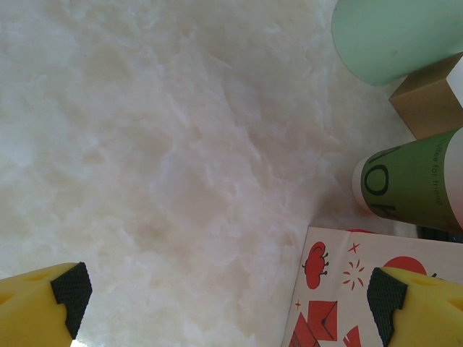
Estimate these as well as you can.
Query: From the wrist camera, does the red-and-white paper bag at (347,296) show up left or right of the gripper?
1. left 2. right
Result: 2.
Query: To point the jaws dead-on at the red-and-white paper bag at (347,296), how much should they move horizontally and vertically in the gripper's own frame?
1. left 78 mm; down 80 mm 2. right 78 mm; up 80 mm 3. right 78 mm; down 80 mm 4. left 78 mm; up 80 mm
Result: 3.
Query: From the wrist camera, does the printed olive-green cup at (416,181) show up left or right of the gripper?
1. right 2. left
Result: 1.
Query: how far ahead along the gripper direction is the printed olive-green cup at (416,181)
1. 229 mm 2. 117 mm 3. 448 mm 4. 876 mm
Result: 2.
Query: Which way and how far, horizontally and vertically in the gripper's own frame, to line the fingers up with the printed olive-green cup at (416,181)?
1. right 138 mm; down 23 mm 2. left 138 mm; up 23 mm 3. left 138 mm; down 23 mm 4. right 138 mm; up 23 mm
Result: 1.
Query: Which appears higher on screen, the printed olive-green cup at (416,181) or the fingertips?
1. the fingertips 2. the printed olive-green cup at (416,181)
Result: 2.
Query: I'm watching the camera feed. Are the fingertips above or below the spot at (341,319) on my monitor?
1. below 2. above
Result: 2.
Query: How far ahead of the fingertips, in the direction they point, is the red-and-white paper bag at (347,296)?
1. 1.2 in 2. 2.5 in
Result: 2.
